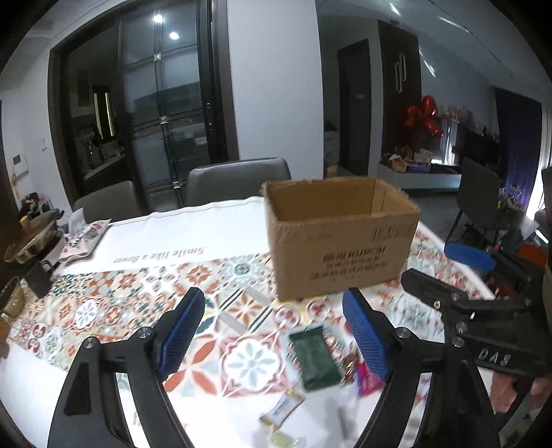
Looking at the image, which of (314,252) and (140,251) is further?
(140,251)

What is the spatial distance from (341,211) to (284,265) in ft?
0.66

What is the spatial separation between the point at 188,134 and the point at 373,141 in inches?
88.04

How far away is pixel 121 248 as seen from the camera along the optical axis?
0.50m

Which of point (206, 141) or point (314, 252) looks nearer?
point (314, 252)

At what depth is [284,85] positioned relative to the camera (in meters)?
1.11

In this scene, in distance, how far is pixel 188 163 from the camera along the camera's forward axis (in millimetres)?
1400

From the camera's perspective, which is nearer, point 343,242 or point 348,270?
point 343,242

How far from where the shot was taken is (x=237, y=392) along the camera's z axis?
0.21 meters

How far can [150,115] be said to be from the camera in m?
1.13

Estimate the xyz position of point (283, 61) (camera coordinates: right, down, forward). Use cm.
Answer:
(6.6, -109.9, 101.0)

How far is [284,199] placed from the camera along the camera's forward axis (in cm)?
38.7

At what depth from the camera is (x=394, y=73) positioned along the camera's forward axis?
63.49 inches

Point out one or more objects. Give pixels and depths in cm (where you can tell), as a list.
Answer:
- open cardboard box [342,238]: 27.1 cm
- small white-gold packet [283,408]: 19.3 cm
- pot [31,238]
- printed pouch [85,238]
- dark green packet [316,358]: 24.2 cm

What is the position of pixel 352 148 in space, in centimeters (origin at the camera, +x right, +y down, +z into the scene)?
(125.0, -137.1, 301.0)

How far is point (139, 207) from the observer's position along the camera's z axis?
73.2 cm

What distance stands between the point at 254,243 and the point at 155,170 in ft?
4.35

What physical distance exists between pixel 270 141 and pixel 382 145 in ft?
5.47
